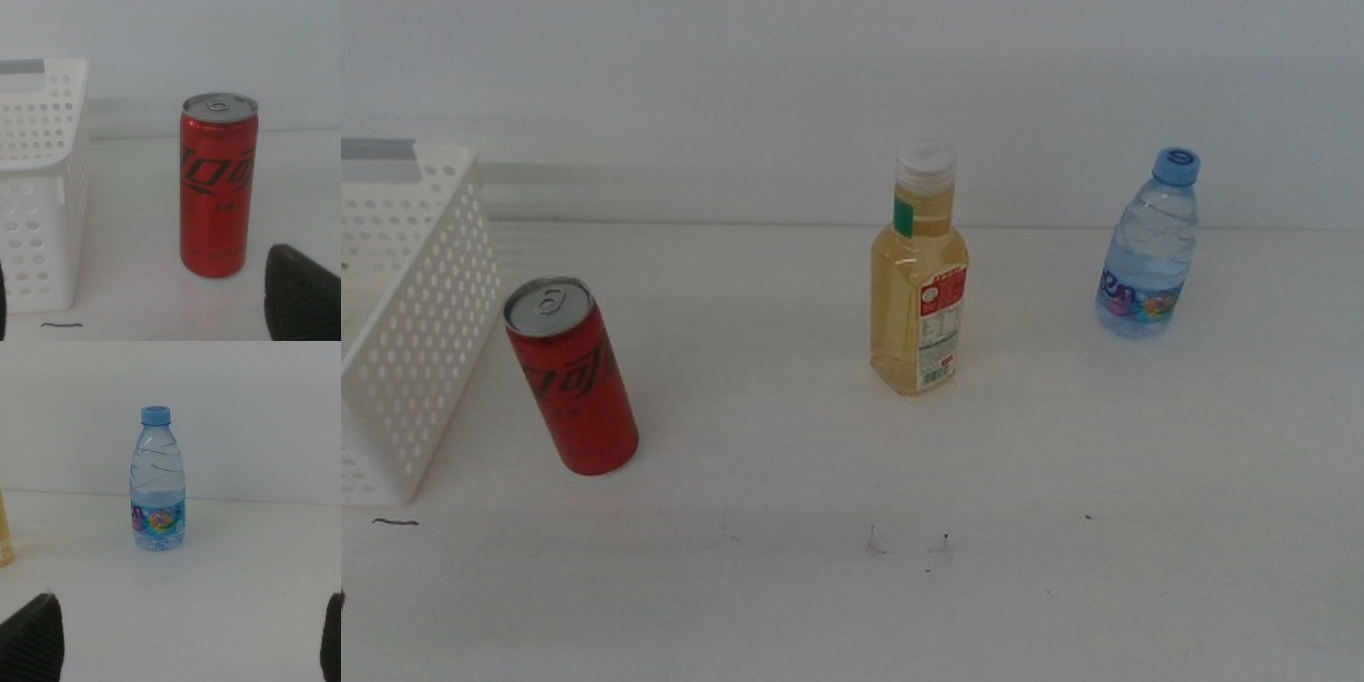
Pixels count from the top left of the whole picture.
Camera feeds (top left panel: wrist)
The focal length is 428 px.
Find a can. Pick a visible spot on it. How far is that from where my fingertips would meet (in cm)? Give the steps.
Where the fingertips would meet: at (135, 282), depth ≈ 11.9 cm
Can: at (216, 185), depth ≈ 31.0 cm
Ahead = object depth − fingertip depth = 31.0 − 11.9 = 19.1 cm
Right of the fingertips ≈ 6.5 cm
Down from the fingertips ≈ -2.1 cm
Total distance = √(ahead² + right² + down²) = √(19.1² + 6.5² + (-2.1)²) = 20.3 cm
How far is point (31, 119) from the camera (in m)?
0.51
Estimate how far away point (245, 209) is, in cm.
33.3
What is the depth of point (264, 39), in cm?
57.0
